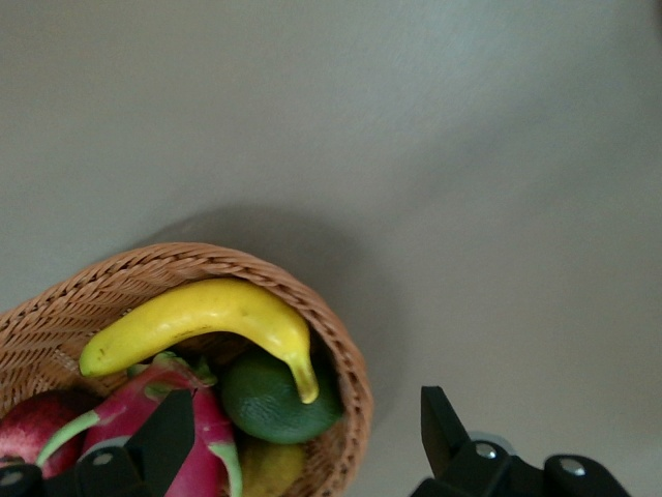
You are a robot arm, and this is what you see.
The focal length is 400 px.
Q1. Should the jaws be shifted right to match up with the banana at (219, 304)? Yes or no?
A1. no

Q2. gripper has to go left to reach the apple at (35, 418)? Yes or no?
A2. yes

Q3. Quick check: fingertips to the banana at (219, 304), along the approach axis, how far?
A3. Something like 4.5 in.

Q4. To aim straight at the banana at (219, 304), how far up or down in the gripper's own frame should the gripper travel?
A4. That's 0.4 in up, gripper frame.

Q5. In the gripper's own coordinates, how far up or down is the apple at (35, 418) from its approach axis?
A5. It's 3.0 in down.

